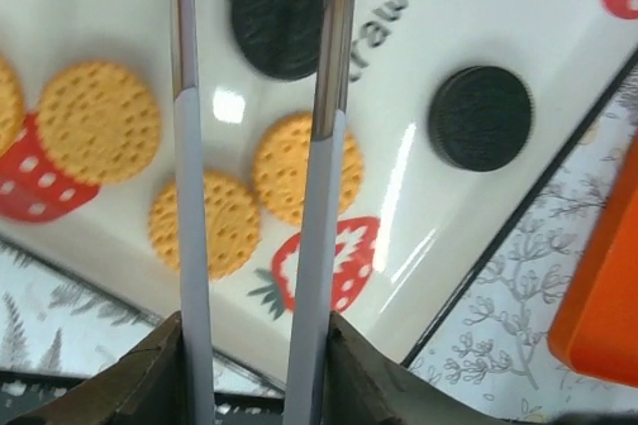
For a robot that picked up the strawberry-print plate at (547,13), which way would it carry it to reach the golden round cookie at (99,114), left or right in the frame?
Left
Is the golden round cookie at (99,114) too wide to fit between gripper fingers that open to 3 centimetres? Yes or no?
Yes
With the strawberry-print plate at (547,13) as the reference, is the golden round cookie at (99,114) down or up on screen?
Down
